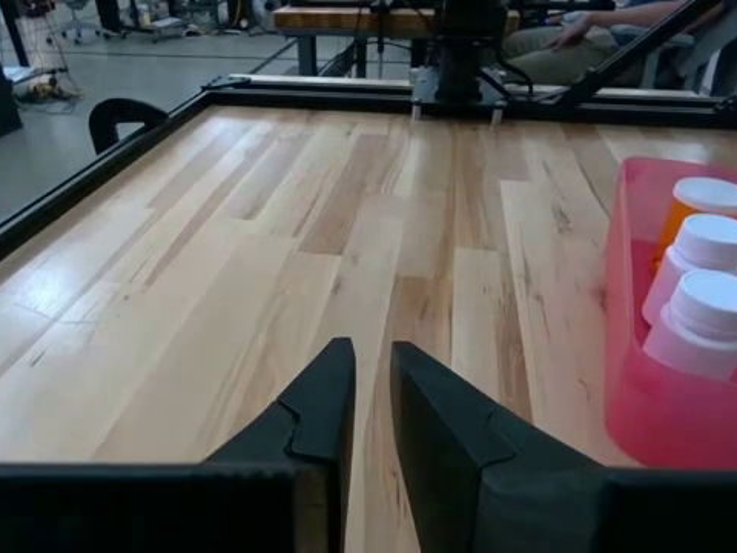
Query: Along the viewing direction, how far away is the point at (x=255, y=119)?
Result: That's 68.9 centimetres.
Query: Along the viewing direction, how far away is the point at (x=52, y=340)?
Result: That's 31.1 centimetres.
Query: Along the viewing direction, how far away is the point at (x=323, y=185)?
Result: That's 51.4 centimetres.
